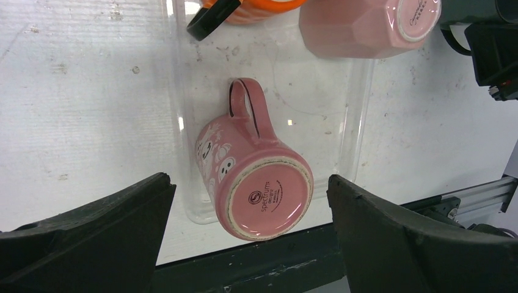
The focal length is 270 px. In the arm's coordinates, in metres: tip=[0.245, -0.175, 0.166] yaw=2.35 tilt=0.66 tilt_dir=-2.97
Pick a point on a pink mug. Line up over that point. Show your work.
Pink mug: at (256, 173)
Where the gripper would land: (196, 118)
Offset right in the image ≈ 0.022 m
Offset up in the image ≈ -0.019 m
Image right, in the arm's axes = (cos(yaw), sin(yaw)) = (cos(2.35), sin(2.35)) = (-0.703, 0.711)
Image up, in the arm's axes = (-sin(yaw), cos(yaw)) = (-0.711, -0.703)
Move = offset right × image right + offset up × image up = 0.022 × (-0.703, 0.711) + (-0.019) × (-0.711, -0.703) = (-0.002, 0.029) m
Target = tip + move = (0.245, -0.175) + (-0.002, 0.029) = (0.243, -0.146) m
Length of the move = √((-0.002)² + 0.029²) = 0.029 m
Lined up already (within 0.02 m)? 0.029 ≥ 0.02, so no
